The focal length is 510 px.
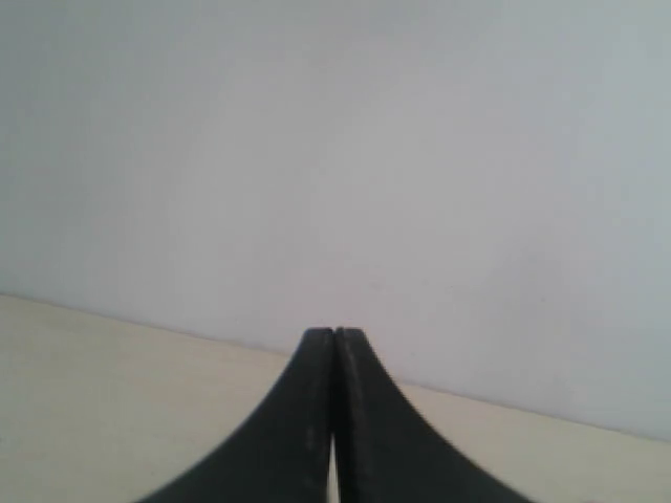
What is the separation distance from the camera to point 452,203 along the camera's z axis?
0.664 meters

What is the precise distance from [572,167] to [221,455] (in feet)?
2.209

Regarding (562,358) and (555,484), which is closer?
(555,484)

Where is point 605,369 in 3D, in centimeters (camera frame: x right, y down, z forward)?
(38.5, 20.0, 73.9)

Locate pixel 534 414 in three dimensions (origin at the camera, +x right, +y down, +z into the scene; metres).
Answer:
(0.290, 0.269, 0.753)

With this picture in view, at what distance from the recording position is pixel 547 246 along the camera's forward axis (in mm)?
684

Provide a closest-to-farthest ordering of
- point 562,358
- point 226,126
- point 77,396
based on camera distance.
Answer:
1. point 77,396
2. point 226,126
3. point 562,358

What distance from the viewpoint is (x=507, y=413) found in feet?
2.414

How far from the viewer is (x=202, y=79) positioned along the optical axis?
2.013 feet

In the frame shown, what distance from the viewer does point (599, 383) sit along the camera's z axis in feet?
2.444

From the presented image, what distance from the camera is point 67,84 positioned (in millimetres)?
612

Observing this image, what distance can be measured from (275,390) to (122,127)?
61.2cm

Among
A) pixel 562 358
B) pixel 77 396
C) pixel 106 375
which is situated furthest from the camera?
pixel 562 358

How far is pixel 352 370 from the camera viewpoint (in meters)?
0.094

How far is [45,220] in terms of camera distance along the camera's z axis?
2.164 ft

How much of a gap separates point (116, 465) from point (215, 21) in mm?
468

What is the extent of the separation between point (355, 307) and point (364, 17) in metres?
0.367

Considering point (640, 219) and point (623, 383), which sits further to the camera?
point (623, 383)

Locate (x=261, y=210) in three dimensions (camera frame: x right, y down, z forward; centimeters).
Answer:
(-9.2, -2.3, 66.1)

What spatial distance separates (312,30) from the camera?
0.600 meters

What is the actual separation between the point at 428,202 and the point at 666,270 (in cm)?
33.7

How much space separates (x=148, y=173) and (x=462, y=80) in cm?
40.1
